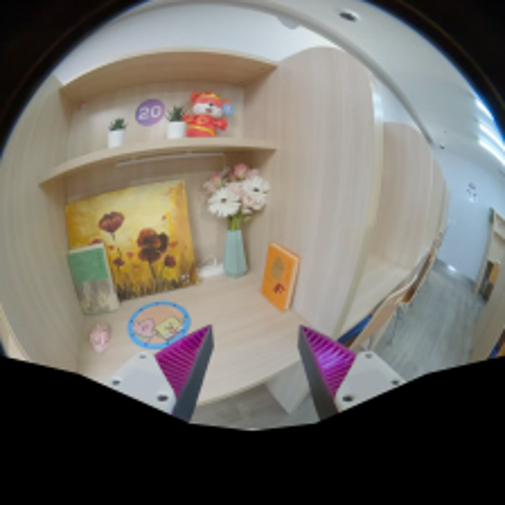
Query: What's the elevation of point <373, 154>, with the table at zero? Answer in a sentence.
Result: Measured up from the table, point <373, 154> is at 492 millimeters.
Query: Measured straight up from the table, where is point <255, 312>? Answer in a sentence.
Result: Measured up from the table, point <255, 312> is at 0 millimeters.
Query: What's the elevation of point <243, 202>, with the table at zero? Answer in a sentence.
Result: Relative to the table, the height of point <243, 202> is 319 millimeters.
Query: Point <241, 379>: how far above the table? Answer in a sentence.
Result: Point <241, 379> is 0 millimeters above the table.
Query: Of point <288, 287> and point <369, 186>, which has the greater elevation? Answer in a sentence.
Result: Of point <288, 287> and point <369, 186>, point <369, 186> is higher.
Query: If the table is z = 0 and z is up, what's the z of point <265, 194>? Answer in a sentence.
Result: Point <265, 194> is 345 millimeters above the table.
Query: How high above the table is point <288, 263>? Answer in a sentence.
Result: Point <288, 263> is 171 millimeters above the table.
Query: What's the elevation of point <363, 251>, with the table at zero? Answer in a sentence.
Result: Relative to the table, the height of point <363, 251> is 284 millimeters.
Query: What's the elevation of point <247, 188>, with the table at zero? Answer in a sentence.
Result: Relative to the table, the height of point <247, 188> is 365 millimeters.
